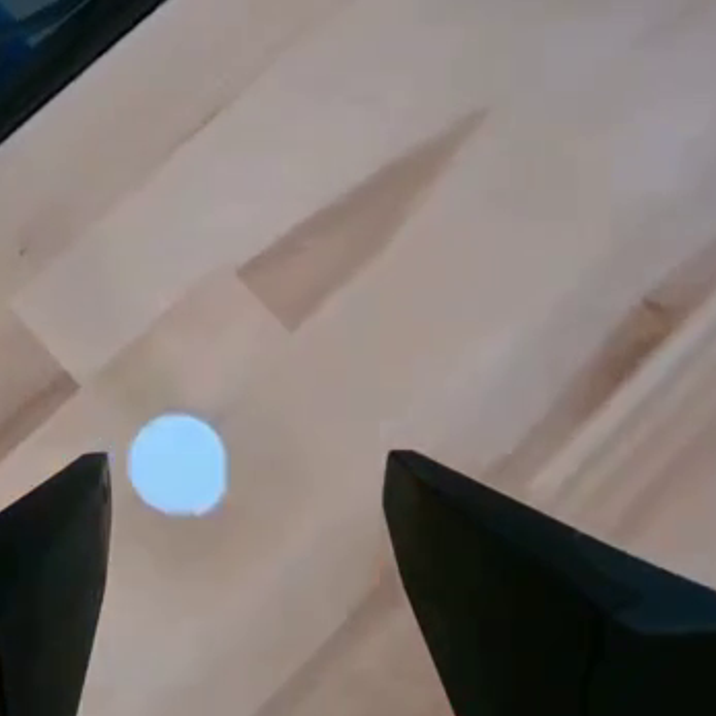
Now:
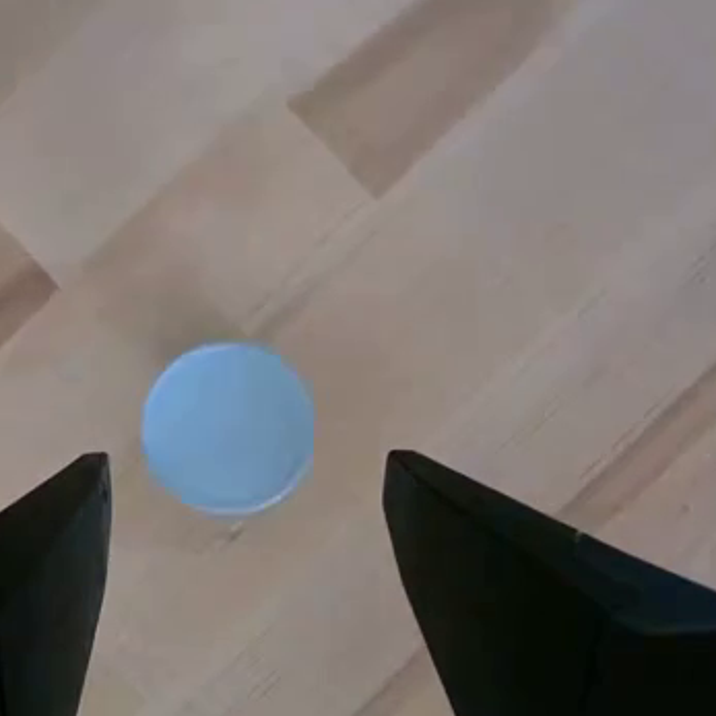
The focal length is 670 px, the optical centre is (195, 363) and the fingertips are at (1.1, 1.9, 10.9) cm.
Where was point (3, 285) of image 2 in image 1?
[42, 385]
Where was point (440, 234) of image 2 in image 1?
[331, 357]
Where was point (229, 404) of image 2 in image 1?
[186, 458]
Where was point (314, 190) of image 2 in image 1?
[250, 327]
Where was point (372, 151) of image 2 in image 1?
[287, 303]
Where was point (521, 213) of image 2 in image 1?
[383, 345]
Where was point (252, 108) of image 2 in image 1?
[211, 274]
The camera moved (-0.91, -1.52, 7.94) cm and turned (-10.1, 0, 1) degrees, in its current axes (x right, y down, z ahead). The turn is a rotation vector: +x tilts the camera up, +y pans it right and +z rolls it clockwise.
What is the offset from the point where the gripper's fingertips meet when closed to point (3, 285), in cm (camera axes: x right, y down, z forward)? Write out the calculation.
In image 1: (42, 385)
Lens distortion: small
With the camera's turn undone = (42, 385) rotated by (10.1, 0, -1) degrees = (40, 269)
Shift in x = 40 − 3 = 37 px
Pixels from centre = 40 − 195 = -155 px
Depth = (focal length × move right − pixels from centre × move ahead) ÷ shift = (670 × (-0.91) − (-155) × 7.94) ÷ 37 = (-609.7 − (-1230.7)) ÷ 37 = 621 ÷ 37 = 16.8 cm
Right of the camera = (x − centre x) × depth ÷ focal length = (3 − 195) × 16.8 ÷ 670 = -4.8 cm
Down from the camera = (y − centre y) × depth ÷ focal length = (285 − 363) × 16.8 ÷ 670 = -2.0 cm
From the fingertips = (right, down, depth) − fingertips = (-4.8, -2.0, 16.8) − (1.1, 1.9, 10.9) = (-5.9, -3.9, 5.9) cm
Is that point where the fingertips would close? no
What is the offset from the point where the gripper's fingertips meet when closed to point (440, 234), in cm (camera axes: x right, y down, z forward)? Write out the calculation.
In image 1: (331, 357)
Lens distortion: small
With the camera's turn undone = (331, 357) rotated by (10.1, 0, -1) degrees = (332, 235)
Shift in x = 332 − 440 = -108 px
Pixels from centre = 332 − 195 = 137 px
Depth = (focal length × move right − pixels from centre × move ahead) ÷ shift = (670 × (-0.91) − 137 × 7.94) ÷ (-108) = (-609.7 − 1087.78) ÷ (-108) = -1697.48 ÷ (-108) = 15.7 cm
Right of the camera = (x − centre x) × depth ÷ focal length = (440 − 195) × 15.7 ÷ 670 = 5.7 cm
Down from the camera = (y − centre y) × depth ÷ focal length = (234 − 363) × 15.7 ÷ 670 = -3.0 cm
From the fingertips = (right, down, depth) − fingertips = (5.7, -3.0, 15.7) − (1.1, 1.9, 10.9) = (4.6, -4.9, 4.8) cm
Is that point where the fingertips would close? no
